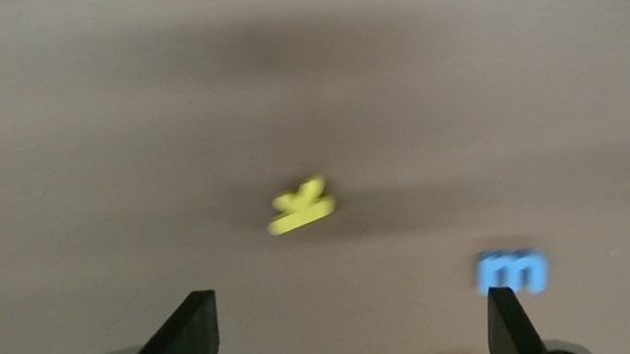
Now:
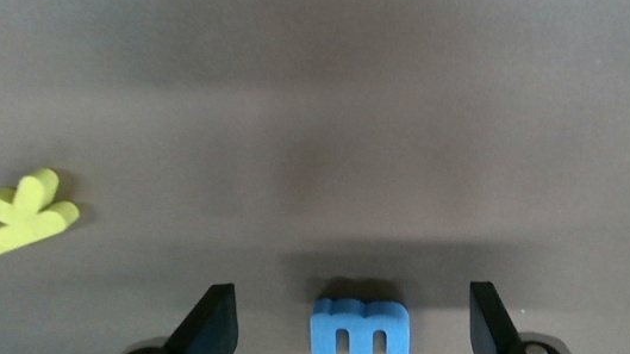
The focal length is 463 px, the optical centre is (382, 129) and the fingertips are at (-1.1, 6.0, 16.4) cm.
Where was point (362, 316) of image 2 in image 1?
[515, 259]
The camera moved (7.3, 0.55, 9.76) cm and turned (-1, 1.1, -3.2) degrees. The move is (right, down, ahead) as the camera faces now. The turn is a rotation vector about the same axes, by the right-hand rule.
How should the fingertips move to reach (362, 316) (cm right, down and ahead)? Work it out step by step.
In image 1: (515, 259)
Lens distortion: small
With the camera's turn undone = (515, 259) rotated by (1, -1.1, 3.2) degrees = (498, 257)
Parallax in x = 498 − 362 = 136 px
Pixels from centre = 498 − 382 = 116 px
Depth = (focal length × move right − pixels from centre × move ahead) / parallax = (463 × 7.3 − 116 × 9.76) / 136 = (3379.9 − 1132.16) / 136 = 2247.74 / 136 = 16.5 cm
Right of the camera = (x − centre x) × depth / focal length = (362 − 382) × 16.5 / 463 = -0.7 cm
Down from the camera = (y − centre y) × depth / focal length = (316 − 129) × 16.5 / 463 = 6.7 cm
From the fingertips = (right, down, depth) − fingertips = (-0.7, 6.7, 16.5) − (-1.1, 6.0, 16.4) = (0.4, 0.7, 0.1) cm
Would the fingertips close on that exact spot? yes
